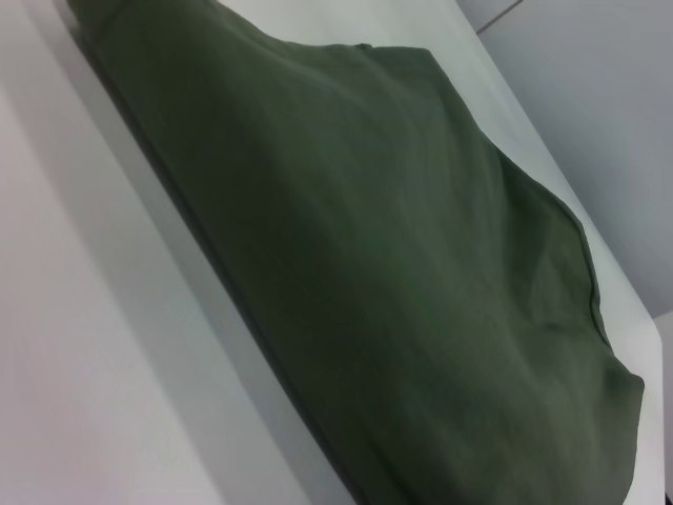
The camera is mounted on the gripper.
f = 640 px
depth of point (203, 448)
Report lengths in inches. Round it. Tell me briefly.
In this image, the depth of point (203, 448) is roughly 6 in.

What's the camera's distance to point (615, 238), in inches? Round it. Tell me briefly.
Measured from the camera, point (615, 238) is 29 in away.

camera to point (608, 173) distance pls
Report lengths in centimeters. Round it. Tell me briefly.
Measured from the camera, point (608, 173) is 72 cm away.

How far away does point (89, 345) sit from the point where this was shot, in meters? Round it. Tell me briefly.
The z-distance from the camera to point (89, 345) is 0.15 m.

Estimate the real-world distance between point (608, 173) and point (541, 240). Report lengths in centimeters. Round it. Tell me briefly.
In the real scene, point (608, 173) and point (541, 240) are separated by 43 cm, point to point.

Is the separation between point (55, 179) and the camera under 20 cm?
yes

